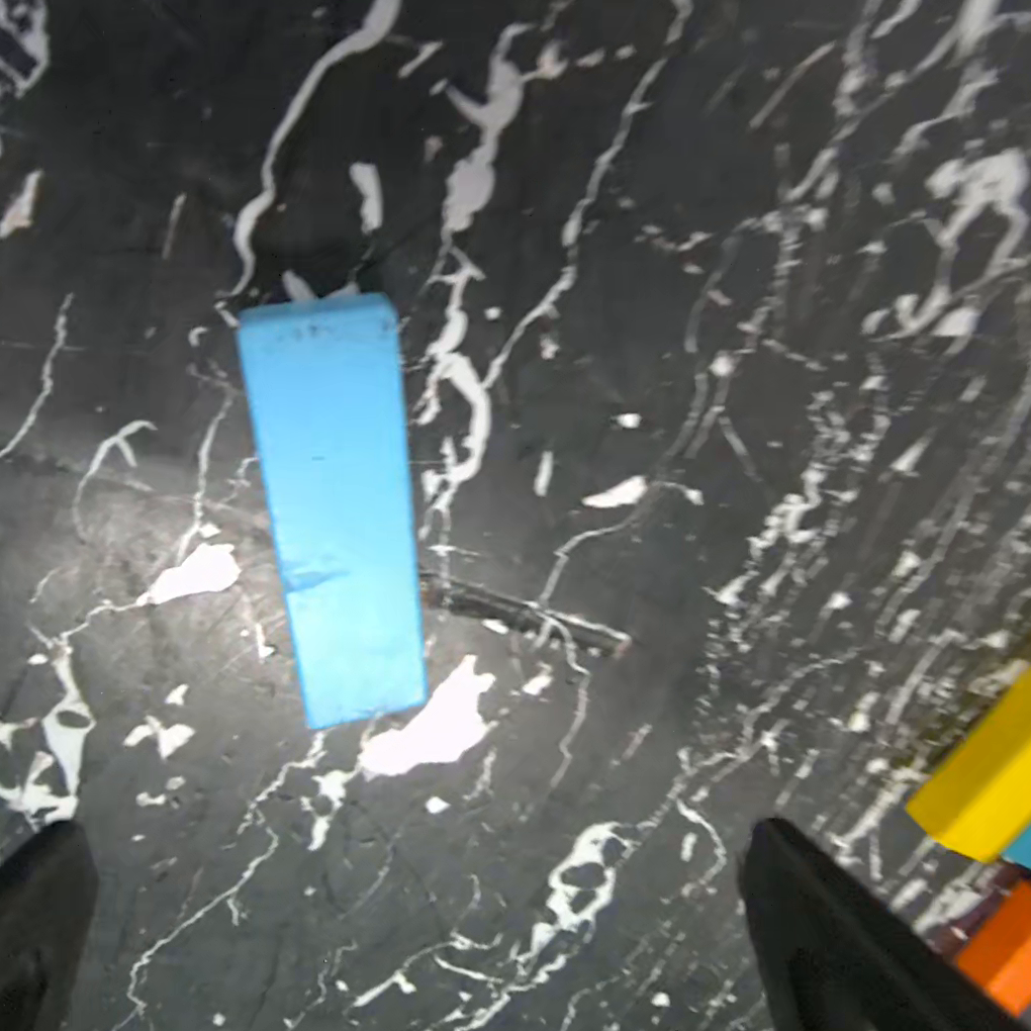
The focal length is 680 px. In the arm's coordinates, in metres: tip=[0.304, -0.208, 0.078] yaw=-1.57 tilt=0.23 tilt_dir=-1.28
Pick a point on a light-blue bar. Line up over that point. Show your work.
Light-blue bar: pixel (332, 508)
Spot straight below the gripper: (361, 614)
Gap right in the image ~ -0.005 m
Gap up in the image ~ 0.024 m
Image right, in the arm's axes = (cos(yaw), sin(yaw)) = (cos(-1.57), sin(-1.57)) = (0.001, -1.000)
Image up, in the arm's axes = (-sin(yaw), cos(yaw)) = (1.000, 0.001)
Move = gap right * image right + gap up * image up = -0.005 * (0.001, -1.000) + 0.024 * (1.000, 0.001) = (0.024, 0.005) m
New position = tip + move = (0.304, -0.208) + (0.024, 0.005) = (0.328, -0.203) m
Length of the move = sqrt(0.024**2 + 0.005**2) = 0.025 m
Lined up before the move (within 0.02 m)? 0.025 >= 0.02, so no
